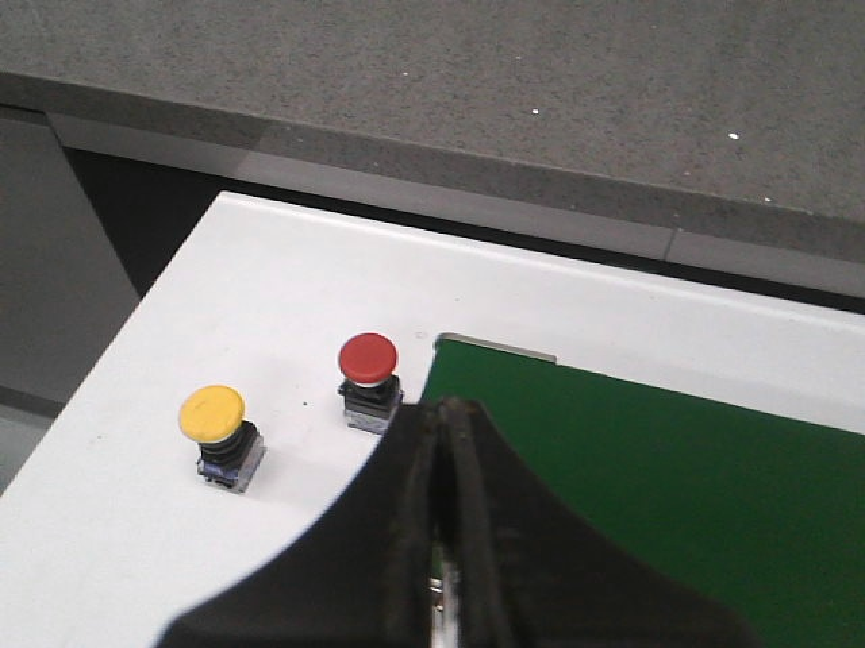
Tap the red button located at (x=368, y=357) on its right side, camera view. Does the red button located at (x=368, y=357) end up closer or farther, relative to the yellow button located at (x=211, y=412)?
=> Closer.
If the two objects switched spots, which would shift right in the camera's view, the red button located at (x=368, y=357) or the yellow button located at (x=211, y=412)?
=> The yellow button.
